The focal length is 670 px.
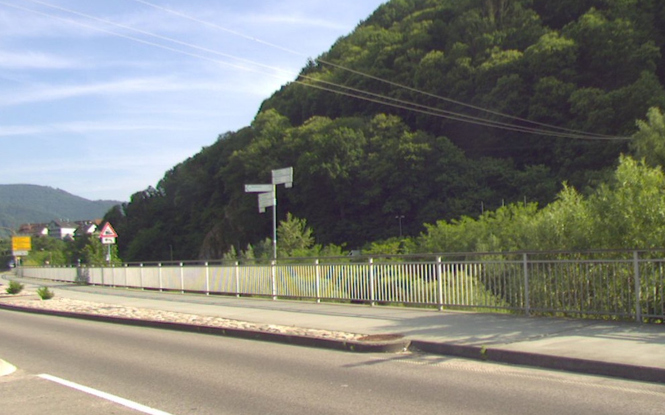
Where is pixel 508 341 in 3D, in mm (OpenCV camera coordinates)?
(2400, 1773, 8853)

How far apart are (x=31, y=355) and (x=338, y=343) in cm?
464

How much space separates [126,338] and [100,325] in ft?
12.2

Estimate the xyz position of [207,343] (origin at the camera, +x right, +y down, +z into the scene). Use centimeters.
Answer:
(-211, 228, 1177)

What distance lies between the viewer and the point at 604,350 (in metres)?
7.63

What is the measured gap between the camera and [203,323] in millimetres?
14115

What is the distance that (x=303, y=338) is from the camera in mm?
11498

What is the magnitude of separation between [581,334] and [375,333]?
3352mm

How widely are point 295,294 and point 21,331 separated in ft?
22.0

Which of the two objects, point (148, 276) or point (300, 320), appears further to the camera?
point (148, 276)

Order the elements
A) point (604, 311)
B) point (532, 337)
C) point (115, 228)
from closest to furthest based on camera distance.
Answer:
point (532, 337) → point (604, 311) → point (115, 228)

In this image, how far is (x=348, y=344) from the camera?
34.4ft

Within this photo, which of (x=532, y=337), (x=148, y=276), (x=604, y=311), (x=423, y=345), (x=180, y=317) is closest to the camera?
(x=532, y=337)

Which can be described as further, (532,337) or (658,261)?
(658,261)

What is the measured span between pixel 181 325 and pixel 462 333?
7034 mm

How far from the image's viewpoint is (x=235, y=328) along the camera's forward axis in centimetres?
1323

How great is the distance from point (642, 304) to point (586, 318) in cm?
94

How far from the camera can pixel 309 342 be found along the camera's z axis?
11.3 m

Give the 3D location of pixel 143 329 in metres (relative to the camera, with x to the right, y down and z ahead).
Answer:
(-3.96, 2.55, 14.82)

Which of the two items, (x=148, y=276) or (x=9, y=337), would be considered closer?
(x=9, y=337)

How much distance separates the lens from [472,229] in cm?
6040

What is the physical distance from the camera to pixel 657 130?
7438 centimetres

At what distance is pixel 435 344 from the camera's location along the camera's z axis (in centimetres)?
983
